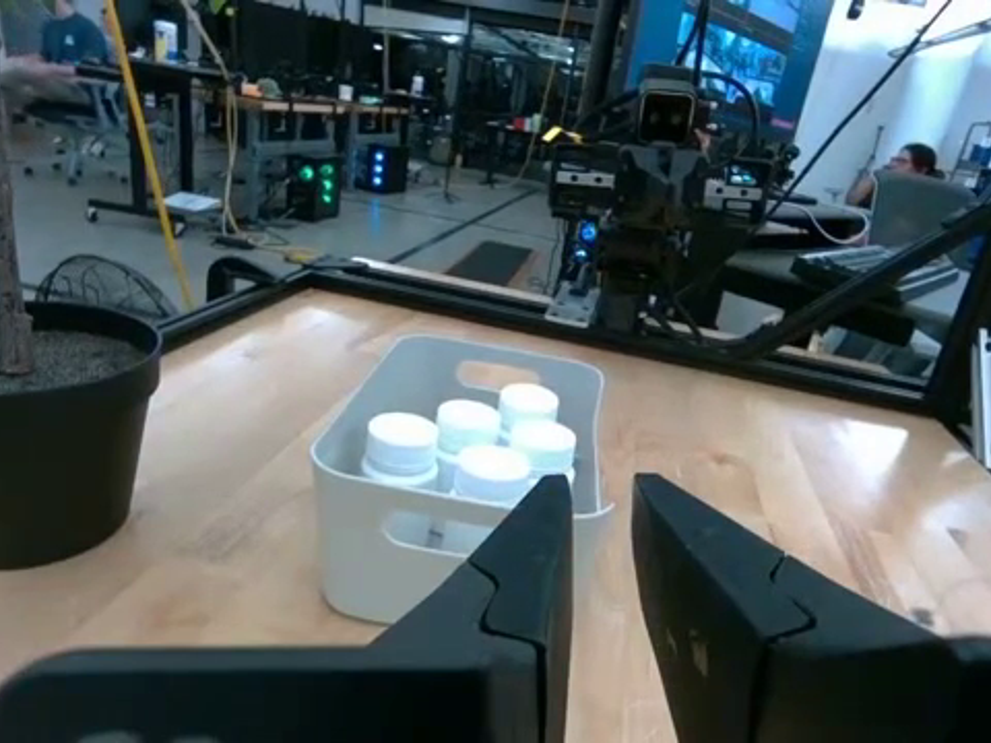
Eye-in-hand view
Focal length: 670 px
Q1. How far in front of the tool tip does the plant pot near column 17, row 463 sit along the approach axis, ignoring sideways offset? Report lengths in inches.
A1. The plant pot near column 17, row 463 is 6.3 in ahead.

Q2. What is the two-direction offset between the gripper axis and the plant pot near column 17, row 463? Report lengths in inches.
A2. Move 9.2 in to the left and 3.0 in down.

